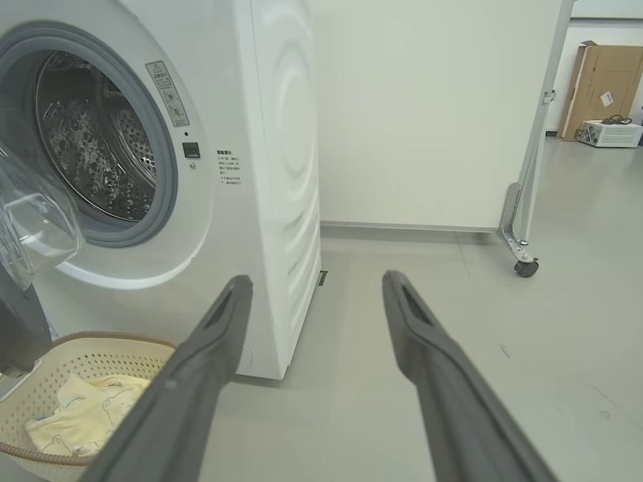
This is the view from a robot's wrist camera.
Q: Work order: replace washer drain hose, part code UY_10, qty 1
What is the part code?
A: UY_10
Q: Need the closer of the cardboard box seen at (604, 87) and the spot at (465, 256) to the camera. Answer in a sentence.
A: Looking at the cardboard box seen at (604, 87) and the spot at (465, 256), what sits nearer the lens is the spot at (465, 256).
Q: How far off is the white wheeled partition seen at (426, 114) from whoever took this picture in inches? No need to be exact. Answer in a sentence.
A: The camera sees the white wheeled partition seen at (426, 114) at a depth of 39 in.
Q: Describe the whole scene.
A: A white front-loading washing machine stands open on the left, with a woven-look basket holding pale yellow fabric below it. A white panel on a wheeled frame stands behind, and a brown cardboard box is in the background on the right. Two dark grey gripper fingers extend into view from the bottom.
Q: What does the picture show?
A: A gripper's two grey fingers reach over a pale floor near an open front-loading washing machine and a basket of cloth.
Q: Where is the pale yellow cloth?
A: It is in the basket below the washing machine's door.
